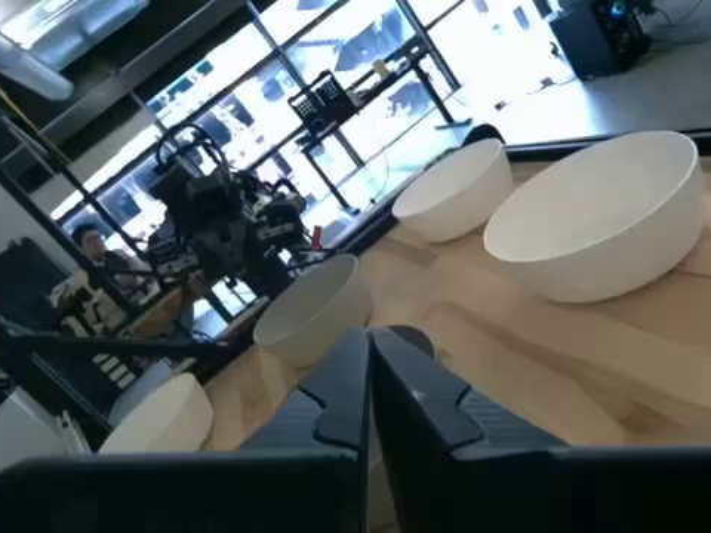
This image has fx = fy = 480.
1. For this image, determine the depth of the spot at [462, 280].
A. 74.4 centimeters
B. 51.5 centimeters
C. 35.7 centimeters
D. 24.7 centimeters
B
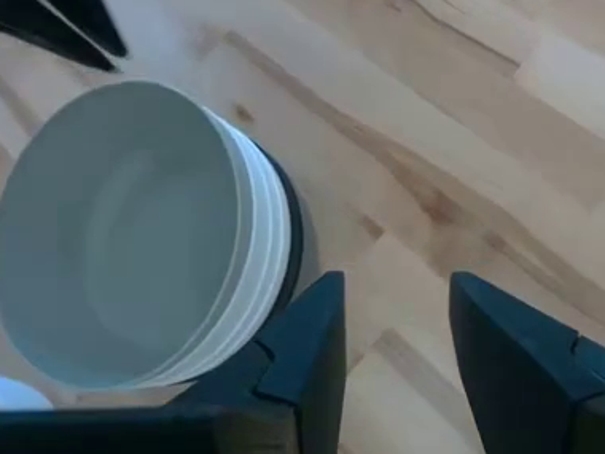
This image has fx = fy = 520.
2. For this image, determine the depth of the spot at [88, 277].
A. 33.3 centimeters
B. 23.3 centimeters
A
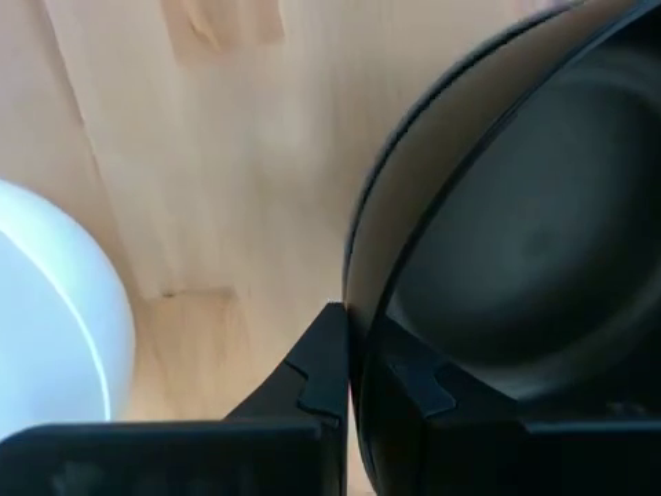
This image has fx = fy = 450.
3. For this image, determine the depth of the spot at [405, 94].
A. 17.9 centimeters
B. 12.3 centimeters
A
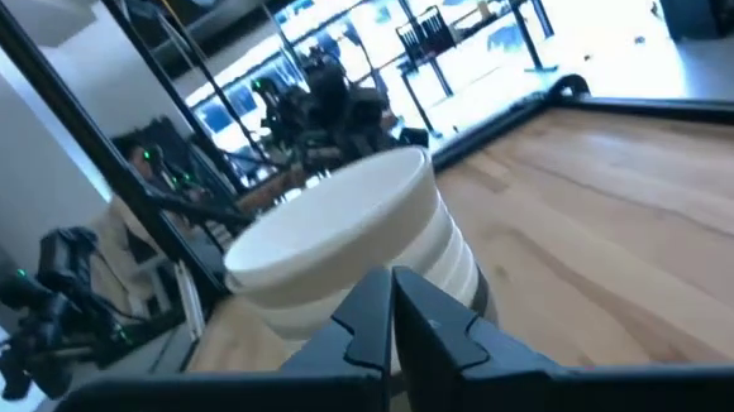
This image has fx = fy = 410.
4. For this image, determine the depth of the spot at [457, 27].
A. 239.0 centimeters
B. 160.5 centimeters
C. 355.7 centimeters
C
